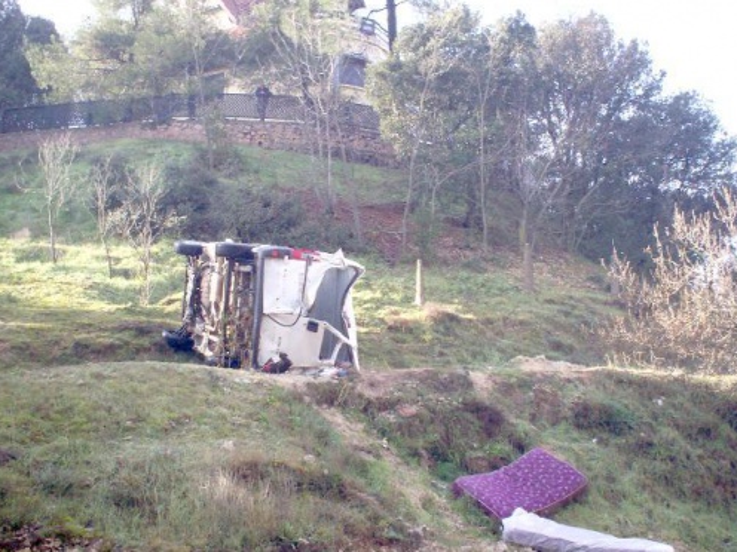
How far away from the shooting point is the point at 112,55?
2925cm

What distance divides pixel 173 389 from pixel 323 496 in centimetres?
248

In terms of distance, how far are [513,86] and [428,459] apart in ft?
63.2

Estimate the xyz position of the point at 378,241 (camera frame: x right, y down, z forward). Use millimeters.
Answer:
(295, -1063, 25296)

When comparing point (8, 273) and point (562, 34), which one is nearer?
point (8, 273)

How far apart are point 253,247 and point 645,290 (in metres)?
7.69

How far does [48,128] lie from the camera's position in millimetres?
30230

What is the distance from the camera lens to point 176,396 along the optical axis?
9.06 m

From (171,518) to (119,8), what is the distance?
27.3 metres

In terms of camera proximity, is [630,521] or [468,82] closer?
[630,521]

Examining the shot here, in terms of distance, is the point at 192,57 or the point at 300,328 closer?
the point at 300,328

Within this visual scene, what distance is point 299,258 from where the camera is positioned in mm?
11402

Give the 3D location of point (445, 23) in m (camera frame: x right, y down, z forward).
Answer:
(2.33, -7.72, 25.29)

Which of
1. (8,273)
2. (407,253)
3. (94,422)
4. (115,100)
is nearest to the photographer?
(94,422)

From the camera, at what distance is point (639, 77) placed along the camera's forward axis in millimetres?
29747

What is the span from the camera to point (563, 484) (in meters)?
9.96

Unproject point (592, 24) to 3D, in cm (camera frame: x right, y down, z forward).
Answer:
(768, -864, 2847)

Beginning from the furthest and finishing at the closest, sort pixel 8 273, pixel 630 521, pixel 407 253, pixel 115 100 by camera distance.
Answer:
pixel 115 100
pixel 407 253
pixel 8 273
pixel 630 521

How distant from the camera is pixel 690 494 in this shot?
1171 cm

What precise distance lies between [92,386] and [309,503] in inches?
116

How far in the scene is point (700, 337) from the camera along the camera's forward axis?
13.4m

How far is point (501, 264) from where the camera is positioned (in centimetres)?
2594

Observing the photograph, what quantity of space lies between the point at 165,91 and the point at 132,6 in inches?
137
